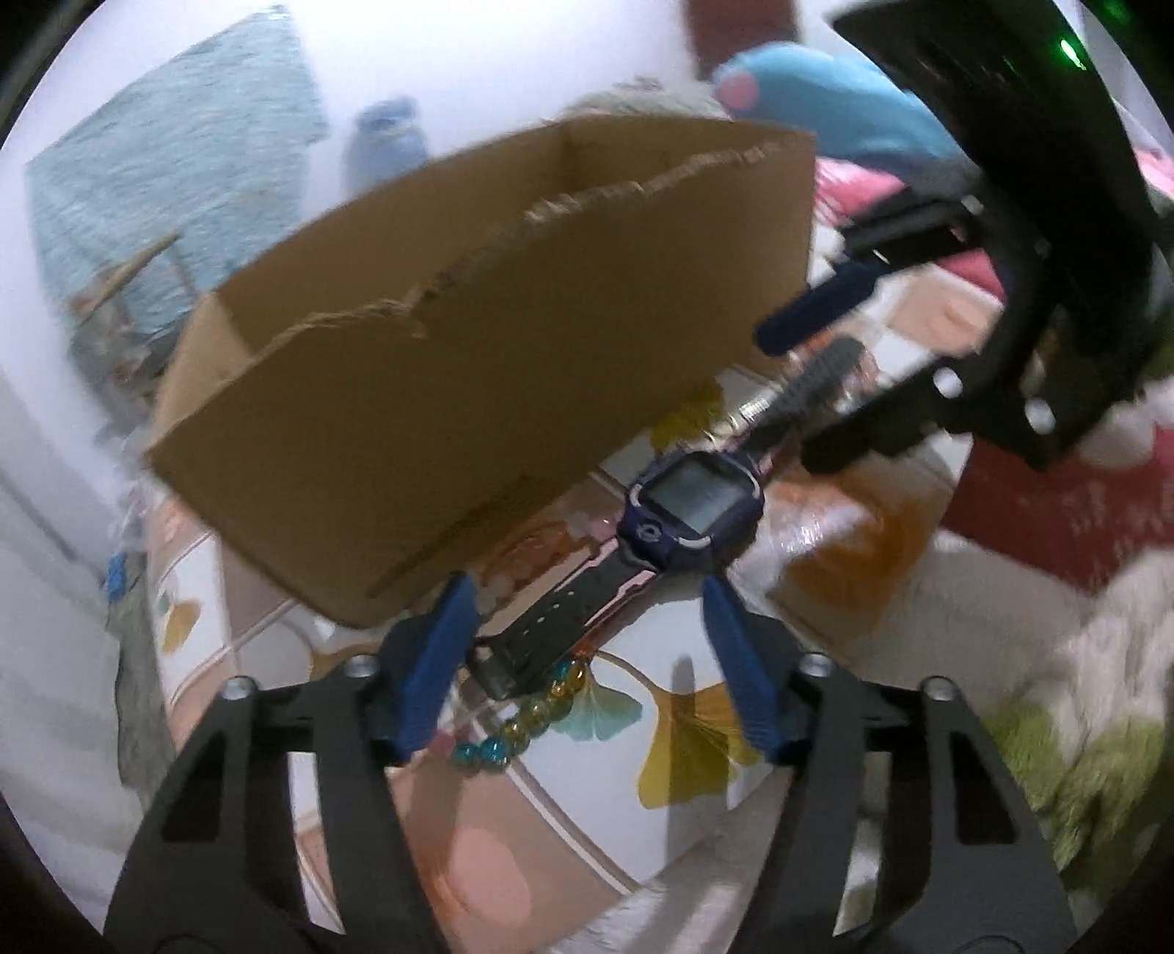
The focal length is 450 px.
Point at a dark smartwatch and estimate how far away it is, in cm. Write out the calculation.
Position in the image: (695, 508)
Edges: (635, 480), (722, 567)
Apparent size = √((722 - 635)² + (567 - 480)²) = 123 px
Actual size ≈ 3.7 cm
Depth = focal length · actual size / apparent size = 450 · 3.7 / 123 = 13.5 cm
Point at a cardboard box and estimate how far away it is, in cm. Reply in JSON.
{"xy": [405, 379], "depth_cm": 10.3}
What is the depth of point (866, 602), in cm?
11.4
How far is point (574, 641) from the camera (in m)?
0.116
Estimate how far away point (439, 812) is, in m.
0.092
